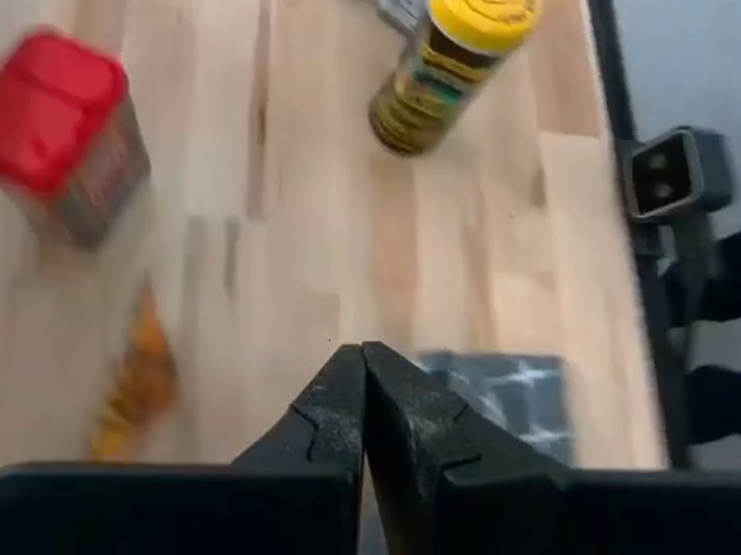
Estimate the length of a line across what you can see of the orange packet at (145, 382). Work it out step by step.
Physical span ≈ 3.0 cm
Edge pixels: (119, 373), (177, 393)
Span in the image = √((177 − 119)² + (393 − 373)²) = 61 px
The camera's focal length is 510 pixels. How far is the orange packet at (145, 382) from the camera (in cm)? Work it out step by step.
Depth = focal length × physical span ÷ span in the image = 510 × 3.0 ÷ 61 = 25.1 cm
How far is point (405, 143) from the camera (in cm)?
29.8
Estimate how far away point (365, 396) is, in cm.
8.4
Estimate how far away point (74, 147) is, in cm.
19.6
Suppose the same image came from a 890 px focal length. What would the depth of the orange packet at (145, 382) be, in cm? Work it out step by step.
Depth = focal length × physical span ÷ span in the image = 890 × 3.0 ÷ 61 = 43.8 cm
